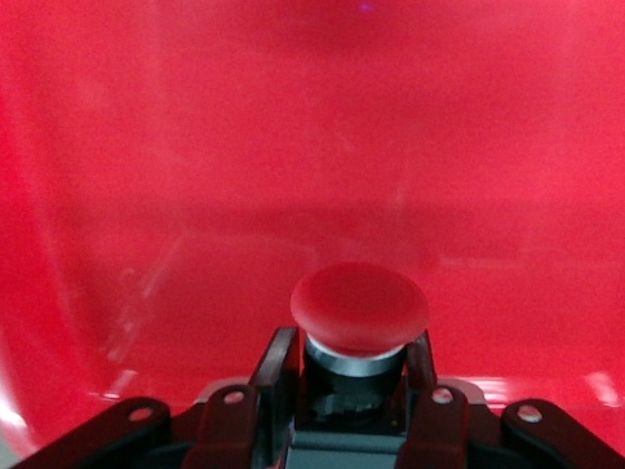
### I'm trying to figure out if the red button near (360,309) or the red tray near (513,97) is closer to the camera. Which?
the red button

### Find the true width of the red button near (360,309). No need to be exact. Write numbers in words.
four centimetres

